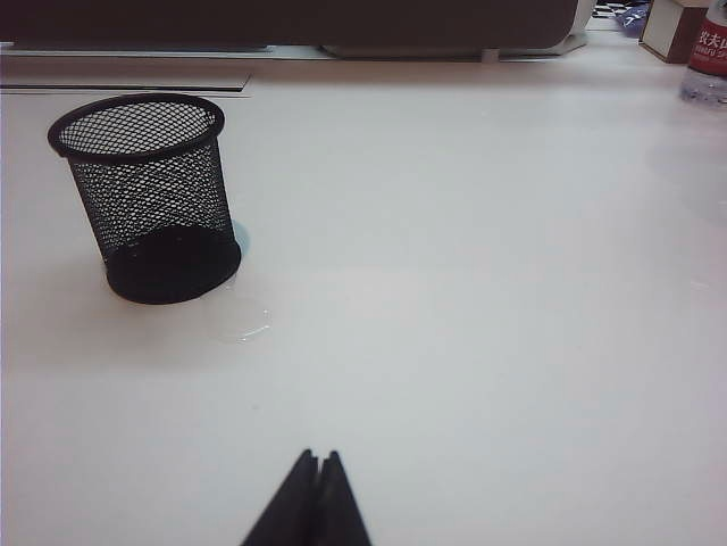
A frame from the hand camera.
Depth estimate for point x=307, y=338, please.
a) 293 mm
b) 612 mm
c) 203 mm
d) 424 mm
a
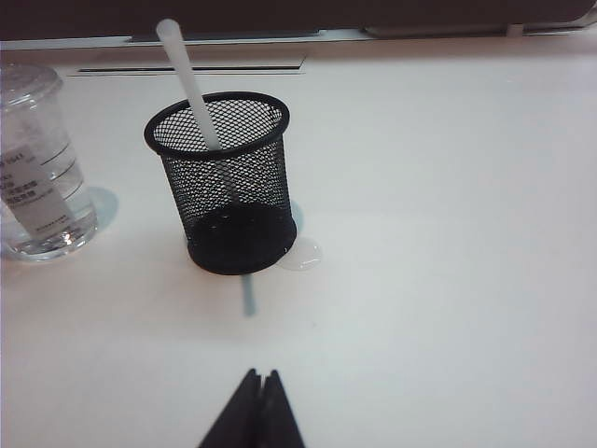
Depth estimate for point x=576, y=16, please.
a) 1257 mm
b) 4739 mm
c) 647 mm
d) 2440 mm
c
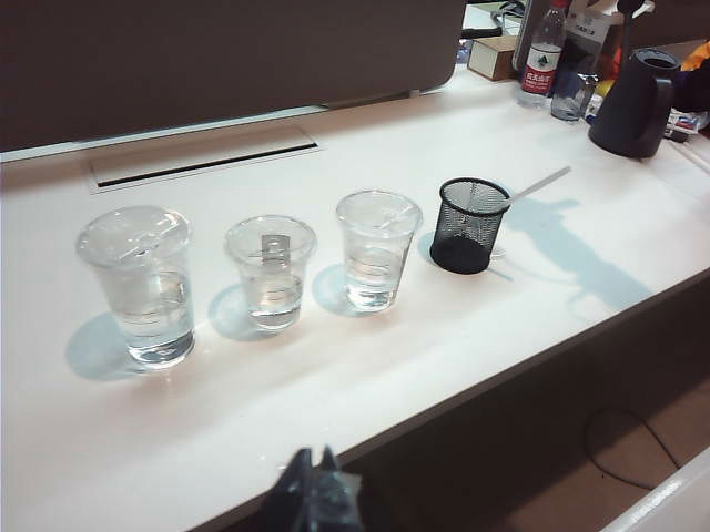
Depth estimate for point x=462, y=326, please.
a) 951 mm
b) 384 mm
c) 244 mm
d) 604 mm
d
